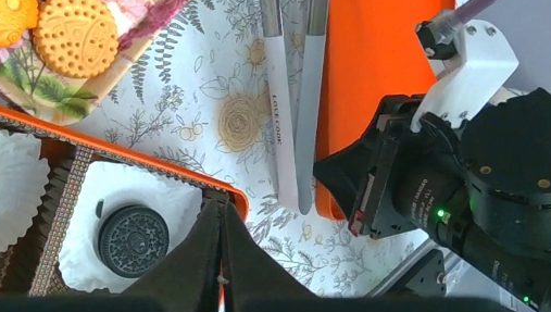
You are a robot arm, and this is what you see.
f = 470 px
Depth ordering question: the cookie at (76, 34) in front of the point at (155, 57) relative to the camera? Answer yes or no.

Yes

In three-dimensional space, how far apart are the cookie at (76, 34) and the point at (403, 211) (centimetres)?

23.1

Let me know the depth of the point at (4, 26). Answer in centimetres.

21.8

